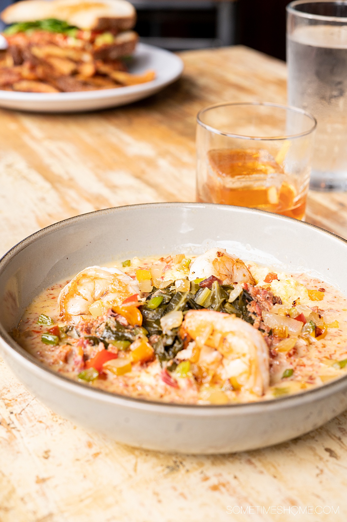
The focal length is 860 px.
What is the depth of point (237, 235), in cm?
59.9
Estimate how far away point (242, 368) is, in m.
0.455
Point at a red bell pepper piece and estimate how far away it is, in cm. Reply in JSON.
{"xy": [100, 360], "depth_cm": 47.6}
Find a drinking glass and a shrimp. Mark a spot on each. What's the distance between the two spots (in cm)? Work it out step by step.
Drinking glass: at (254, 156), depth ≈ 65.2 cm
Shrimp: at (230, 348), depth ≈ 45.9 cm
Difference in the image plane ≈ 13.0 cm
Depth difference = 65.2 - 45.9 = 19.3 cm
Distance = sqrt(difference in the image plane^2 + depth difference^2) = sqrt(13.0^2 + 19.3^2) = 23.3 cm
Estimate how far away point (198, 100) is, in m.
0.953
